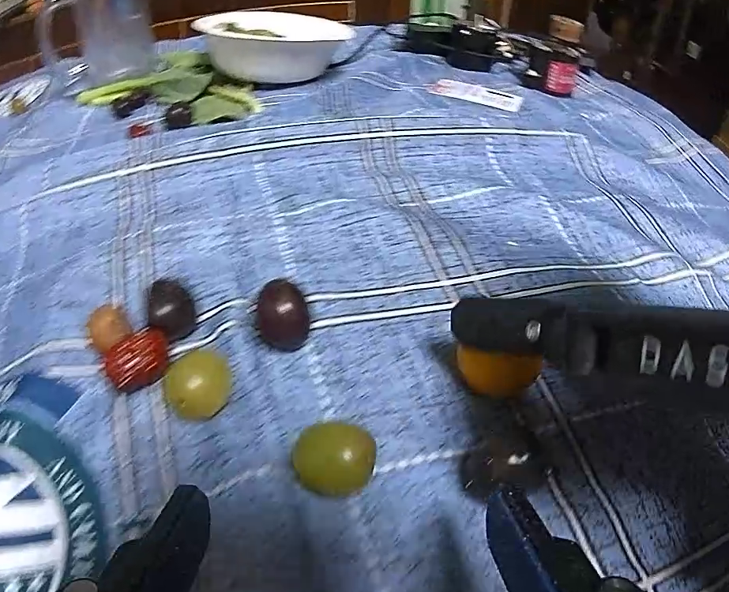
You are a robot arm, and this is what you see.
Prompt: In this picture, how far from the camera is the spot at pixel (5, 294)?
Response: That's 214 millimetres.

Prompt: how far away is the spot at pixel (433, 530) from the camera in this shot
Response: About 139 millimetres.

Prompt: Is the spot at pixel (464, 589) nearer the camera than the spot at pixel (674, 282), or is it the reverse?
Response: The spot at pixel (464, 589), by the look of it.

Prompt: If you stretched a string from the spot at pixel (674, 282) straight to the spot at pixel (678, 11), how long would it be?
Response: Roughly 3449 millimetres.

